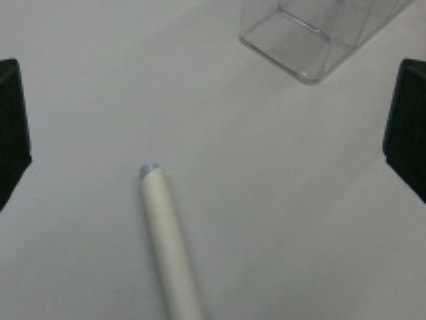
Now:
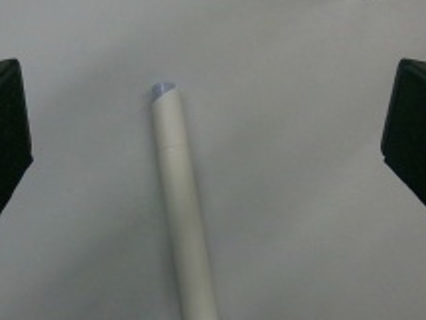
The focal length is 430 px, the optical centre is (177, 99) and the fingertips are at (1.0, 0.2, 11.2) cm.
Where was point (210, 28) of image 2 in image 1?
[186, 119]
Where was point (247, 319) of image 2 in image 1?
out of view
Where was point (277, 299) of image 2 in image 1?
out of view
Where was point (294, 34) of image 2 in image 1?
[259, 118]
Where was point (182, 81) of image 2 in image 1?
[166, 164]
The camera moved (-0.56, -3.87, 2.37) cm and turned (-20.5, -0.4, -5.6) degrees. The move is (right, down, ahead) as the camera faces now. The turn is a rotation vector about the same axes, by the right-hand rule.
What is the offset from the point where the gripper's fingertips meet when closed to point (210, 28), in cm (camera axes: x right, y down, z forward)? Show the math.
In image 1: (186, 119)
Lens distortion: small
With the camera's turn undone = (186, 119) rotated by (20.5, 0.4, 5.6) degrees = (195, -38)
Parallax in y = -38 - 28 = -66 px
Pixels from centre = -38 - 99 = -137 px
Depth = (focal length * move down - pixels from centre * move ahead) / parallax = (430 * (-3.87) - (-137) * 2.37) / (-66) = (-1664.1 - (-324.69)) / (-66) = -1339.41 / (-66) = 20.3 cm
Right of the camera = (x - centre x) * depth / focal length = (210 - 177) * 20.3 / 430 = 1.6 cm
Down from the camera = (y - centre y) * depth / focal length = (28 - 99) * 20.3 / 430 = -3.4 cm
Offset = (right, down, depth) - fingertips = (1.6, -3.4, 20.3) - (1.0, 0.2, 11.2) = (0.6, -3.6, 9.1) cm
Would closing now pinch that exact spot? no
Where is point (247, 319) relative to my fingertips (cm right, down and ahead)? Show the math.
In image 1: out of view, so can't triangulate
Depth ≈ 16.3 cm
Right of the camera = (x - centre x) * depth / focal length = (247 - 177) * 16.3 / 430 = 2.7 cm
Down from the camera = (y - centre y) * depth / focal length = (319 - 99) * 16.3 / 430 = 8.3 cm
Offset = (right, down, depth) - fingertips = (2.7, 8.3, 16.3) - (1.0, 0.2, 11.2) = (1.7, 8.1, 5.1) cm
Would closing now pinch that exact spot? no
